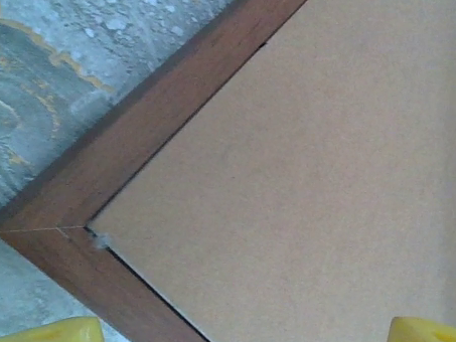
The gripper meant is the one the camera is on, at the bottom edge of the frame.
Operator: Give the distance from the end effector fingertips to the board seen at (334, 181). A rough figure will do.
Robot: The board seen at (334, 181) is 11 centimeters away.
